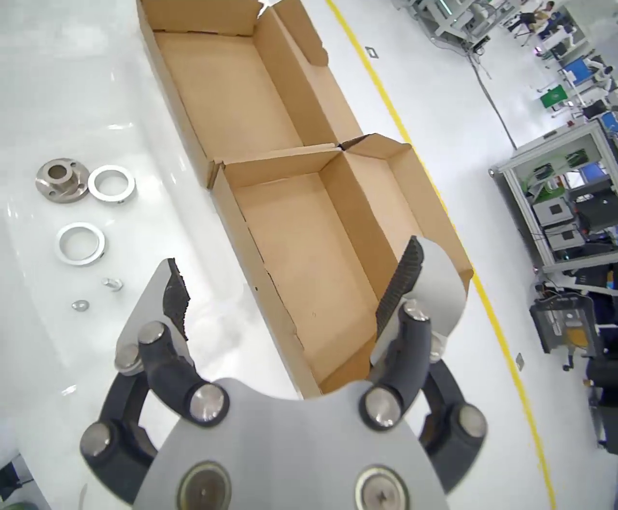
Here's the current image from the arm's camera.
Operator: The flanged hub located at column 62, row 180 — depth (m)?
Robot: around 0.250 meters
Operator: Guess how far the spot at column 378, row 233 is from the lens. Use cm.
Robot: around 37.9 centimeters
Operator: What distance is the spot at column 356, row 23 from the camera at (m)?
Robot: around 2.025 meters
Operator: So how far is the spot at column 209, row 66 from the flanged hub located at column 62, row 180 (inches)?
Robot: around 11.8 inches
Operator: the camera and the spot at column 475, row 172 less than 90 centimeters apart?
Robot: nope
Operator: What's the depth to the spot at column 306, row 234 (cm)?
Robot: around 38.8 centimeters
